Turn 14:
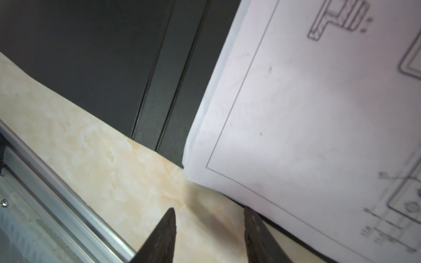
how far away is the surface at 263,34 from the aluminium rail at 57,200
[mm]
Around 228 millimetres
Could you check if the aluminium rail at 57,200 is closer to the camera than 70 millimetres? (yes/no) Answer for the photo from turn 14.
No
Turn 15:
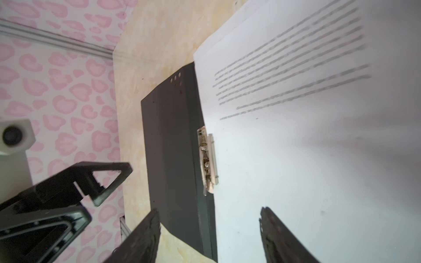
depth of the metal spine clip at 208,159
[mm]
Around 226 millimetres
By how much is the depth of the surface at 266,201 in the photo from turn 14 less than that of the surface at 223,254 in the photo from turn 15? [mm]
128 millimetres
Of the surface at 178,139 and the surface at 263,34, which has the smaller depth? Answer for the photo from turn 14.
The surface at 263,34
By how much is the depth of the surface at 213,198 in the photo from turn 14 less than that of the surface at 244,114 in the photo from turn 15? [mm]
75 millimetres
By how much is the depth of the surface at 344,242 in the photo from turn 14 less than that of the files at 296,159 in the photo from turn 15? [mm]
60 millimetres
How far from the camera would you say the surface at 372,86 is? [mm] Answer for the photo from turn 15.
Around 106 millimetres
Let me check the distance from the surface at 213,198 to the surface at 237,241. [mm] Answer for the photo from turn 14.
Around 32 millimetres
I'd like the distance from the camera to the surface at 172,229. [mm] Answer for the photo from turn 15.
Around 324 millimetres
